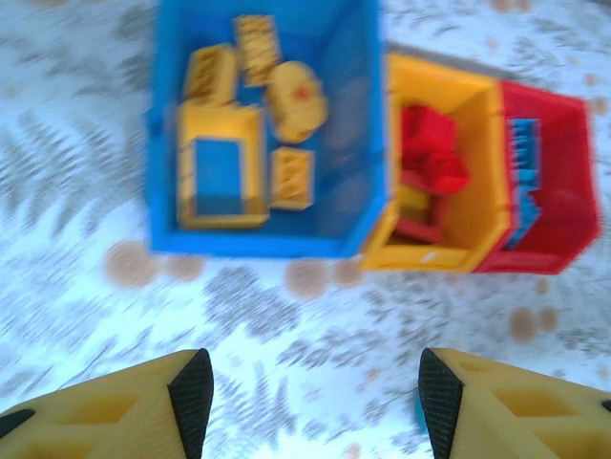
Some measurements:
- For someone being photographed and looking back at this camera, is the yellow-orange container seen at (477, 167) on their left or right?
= left
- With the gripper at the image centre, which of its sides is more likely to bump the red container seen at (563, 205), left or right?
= right
